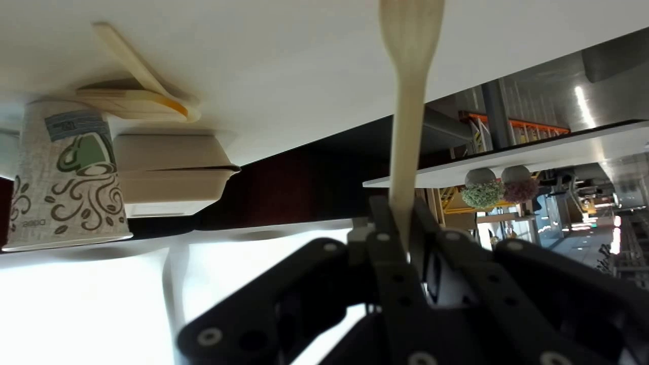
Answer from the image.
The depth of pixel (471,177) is 117.1 cm.
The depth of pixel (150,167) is 38.7 cm.
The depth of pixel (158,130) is 40.2 cm.
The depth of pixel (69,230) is 27.9 cm.
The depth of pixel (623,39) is 108.8 cm.
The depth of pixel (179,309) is 138.0 cm.
